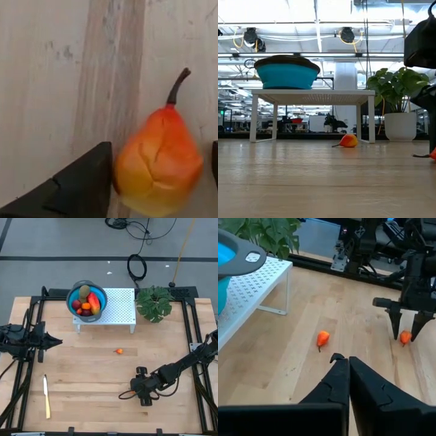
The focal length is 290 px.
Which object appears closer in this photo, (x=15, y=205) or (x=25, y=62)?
(x=15, y=205)

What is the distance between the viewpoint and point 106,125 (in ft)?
0.365

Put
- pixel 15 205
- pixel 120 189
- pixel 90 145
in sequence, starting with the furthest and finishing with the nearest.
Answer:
pixel 90 145
pixel 120 189
pixel 15 205

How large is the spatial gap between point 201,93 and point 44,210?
0.235 ft

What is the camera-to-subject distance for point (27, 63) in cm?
11.9

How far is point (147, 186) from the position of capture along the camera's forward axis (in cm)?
8.5

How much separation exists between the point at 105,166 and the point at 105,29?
56mm

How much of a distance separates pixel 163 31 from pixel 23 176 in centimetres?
7.8

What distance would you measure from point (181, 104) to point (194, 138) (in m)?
0.013

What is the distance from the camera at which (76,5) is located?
4.66 inches

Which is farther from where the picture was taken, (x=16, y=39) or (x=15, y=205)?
(x=16, y=39)

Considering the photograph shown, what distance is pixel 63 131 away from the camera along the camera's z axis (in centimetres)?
11.4

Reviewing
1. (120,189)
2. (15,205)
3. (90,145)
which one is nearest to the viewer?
(15,205)

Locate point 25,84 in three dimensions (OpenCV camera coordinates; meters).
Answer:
(-0.033, -0.010, 0.119)

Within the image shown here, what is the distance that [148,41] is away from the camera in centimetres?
11.1

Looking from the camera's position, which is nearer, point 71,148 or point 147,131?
point 147,131

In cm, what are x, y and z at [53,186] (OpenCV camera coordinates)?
(-1.3, 1.8, 7.1)

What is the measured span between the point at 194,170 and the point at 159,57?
4.6 centimetres

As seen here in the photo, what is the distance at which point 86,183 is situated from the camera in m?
0.072

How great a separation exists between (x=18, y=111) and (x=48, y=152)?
0.068ft

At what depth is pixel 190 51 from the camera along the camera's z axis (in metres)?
0.108

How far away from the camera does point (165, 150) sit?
0.283 feet

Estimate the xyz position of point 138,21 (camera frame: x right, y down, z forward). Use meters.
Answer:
(0.012, -0.035, 0.113)
